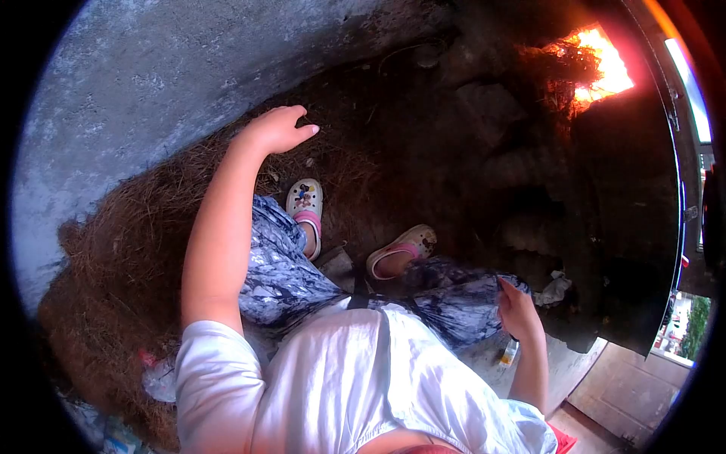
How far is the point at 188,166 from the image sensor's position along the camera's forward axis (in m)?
0.594

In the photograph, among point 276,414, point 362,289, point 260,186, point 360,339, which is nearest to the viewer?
point 276,414

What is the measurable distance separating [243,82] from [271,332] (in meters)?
0.654

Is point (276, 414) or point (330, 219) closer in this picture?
point (276, 414)

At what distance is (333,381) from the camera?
0.177 meters

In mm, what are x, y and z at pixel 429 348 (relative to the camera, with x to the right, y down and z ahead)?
(75, 155, 247)

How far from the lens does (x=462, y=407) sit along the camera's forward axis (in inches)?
6.99

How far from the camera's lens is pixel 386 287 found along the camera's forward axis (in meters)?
0.756

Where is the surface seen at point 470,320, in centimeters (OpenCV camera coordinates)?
(22.9, 22.0, 44.7)

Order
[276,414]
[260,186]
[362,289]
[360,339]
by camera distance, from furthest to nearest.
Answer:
1. [260,186]
2. [362,289]
3. [360,339]
4. [276,414]

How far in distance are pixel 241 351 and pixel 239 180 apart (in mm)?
184

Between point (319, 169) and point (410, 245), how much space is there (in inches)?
14.77

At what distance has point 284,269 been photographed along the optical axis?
351 millimetres

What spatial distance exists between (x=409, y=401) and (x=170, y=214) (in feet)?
2.567

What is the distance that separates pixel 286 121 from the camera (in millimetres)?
271

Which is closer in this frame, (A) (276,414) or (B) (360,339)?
(A) (276,414)

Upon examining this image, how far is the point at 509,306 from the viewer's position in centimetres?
32.7

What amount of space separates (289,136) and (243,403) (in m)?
0.298

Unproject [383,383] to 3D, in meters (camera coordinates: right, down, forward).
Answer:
(0.016, 0.165, 0.194)

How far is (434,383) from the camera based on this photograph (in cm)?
20.1

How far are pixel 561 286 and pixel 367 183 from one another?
2.838 ft

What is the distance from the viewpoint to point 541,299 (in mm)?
696

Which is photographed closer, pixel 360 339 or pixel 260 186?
pixel 360 339
